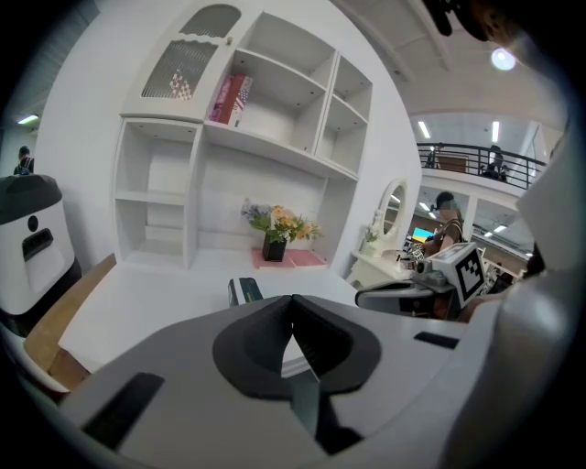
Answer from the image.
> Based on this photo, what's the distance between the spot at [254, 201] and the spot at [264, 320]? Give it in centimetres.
~69.5cm.
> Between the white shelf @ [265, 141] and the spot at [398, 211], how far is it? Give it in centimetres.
~177.6cm.
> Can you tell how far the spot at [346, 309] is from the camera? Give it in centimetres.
~7.7cm.
